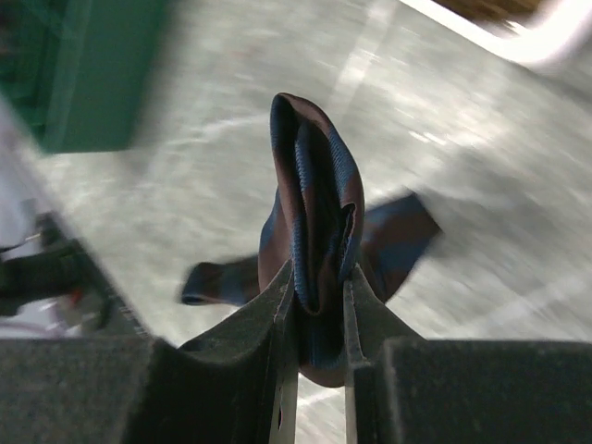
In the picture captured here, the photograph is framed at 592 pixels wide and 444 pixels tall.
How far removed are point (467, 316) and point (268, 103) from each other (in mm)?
229

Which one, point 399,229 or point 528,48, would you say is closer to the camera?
point 528,48

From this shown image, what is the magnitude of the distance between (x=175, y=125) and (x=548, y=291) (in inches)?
14.45

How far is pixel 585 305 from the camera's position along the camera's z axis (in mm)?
209

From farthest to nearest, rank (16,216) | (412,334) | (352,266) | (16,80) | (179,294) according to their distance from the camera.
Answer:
(16,216), (16,80), (179,294), (352,266), (412,334)

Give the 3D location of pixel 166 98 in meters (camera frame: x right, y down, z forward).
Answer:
(-0.131, -0.127, 0.428)

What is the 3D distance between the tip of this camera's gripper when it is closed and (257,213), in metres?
0.221

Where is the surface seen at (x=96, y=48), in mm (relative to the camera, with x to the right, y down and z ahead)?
(-179, -157, 381)

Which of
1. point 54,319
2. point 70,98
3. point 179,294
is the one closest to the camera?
point 70,98

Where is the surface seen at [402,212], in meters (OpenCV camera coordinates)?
(0.073, -0.007, 0.266)

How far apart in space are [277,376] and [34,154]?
708 millimetres

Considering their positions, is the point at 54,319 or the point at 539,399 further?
the point at 54,319

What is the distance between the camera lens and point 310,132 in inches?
5.59

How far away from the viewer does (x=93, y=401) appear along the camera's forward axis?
0.032 m

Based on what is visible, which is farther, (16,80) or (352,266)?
(16,80)

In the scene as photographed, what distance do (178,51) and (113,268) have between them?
286 millimetres

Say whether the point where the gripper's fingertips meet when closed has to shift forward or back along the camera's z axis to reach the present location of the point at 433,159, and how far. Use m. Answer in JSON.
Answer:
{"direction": "forward", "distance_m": 0.107}

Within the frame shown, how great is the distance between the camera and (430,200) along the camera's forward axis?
26.0 centimetres

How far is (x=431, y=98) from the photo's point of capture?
25.3cm

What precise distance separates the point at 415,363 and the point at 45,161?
71.1 centimetres

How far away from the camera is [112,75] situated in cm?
40.9

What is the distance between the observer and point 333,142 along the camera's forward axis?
135 millimetres

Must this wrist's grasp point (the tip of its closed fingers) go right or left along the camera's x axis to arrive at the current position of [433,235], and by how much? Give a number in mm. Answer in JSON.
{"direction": "right", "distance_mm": 81}

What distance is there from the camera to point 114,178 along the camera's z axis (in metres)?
0.511

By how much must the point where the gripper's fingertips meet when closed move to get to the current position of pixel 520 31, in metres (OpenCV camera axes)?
(0.078, -0.094, 0.000)

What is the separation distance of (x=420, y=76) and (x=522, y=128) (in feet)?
0.242

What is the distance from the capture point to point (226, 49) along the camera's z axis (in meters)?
0.366
